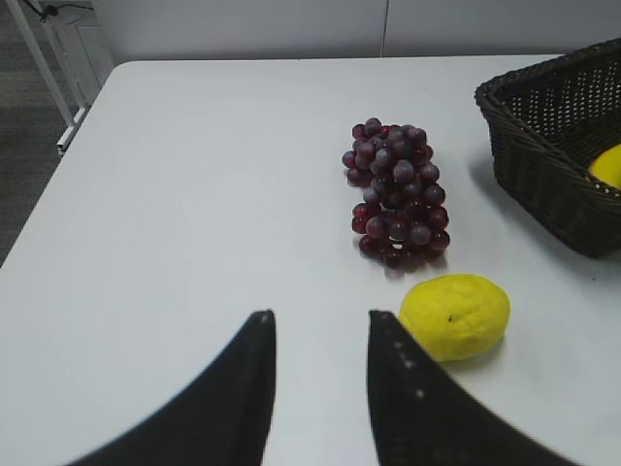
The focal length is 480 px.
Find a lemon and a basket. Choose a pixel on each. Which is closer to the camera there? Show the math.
Lemon: pixel (455, 315), depth ≈ 31.8 cm
Basket: pixel (543, 146), depth ≈ 37.5 cm
Depths: 31.8 < 37.5
Closer: lemon
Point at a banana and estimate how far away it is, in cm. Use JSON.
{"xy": [608, 165], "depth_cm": 41.1}
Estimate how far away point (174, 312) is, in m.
0.39
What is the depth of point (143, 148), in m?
0.55
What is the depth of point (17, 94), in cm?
193.4
